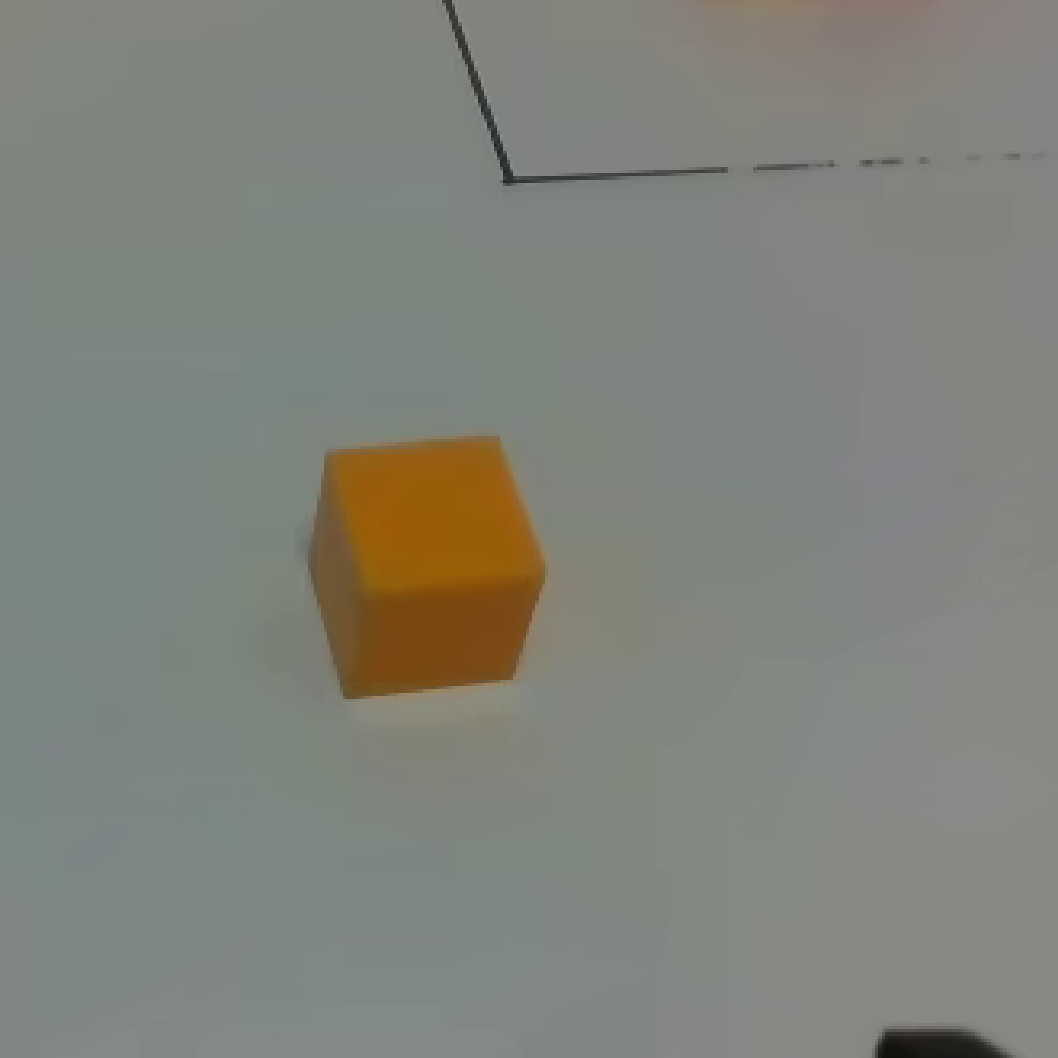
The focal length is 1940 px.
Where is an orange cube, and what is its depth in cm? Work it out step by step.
Pixel: (428, 562)
Opposite edges: (415, 445), (440, 687)
Size in the image = sqrt((440 - 415)^2 + (687 - 445)^2) = 243 px
Physical size ≈ 5.2 cm
Distance = focal length * physical size / size in the image = 1940 * 5.2 / 243 = 41.5 cm
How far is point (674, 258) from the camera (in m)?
0.507
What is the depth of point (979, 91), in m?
0.556
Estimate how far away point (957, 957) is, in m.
0.385
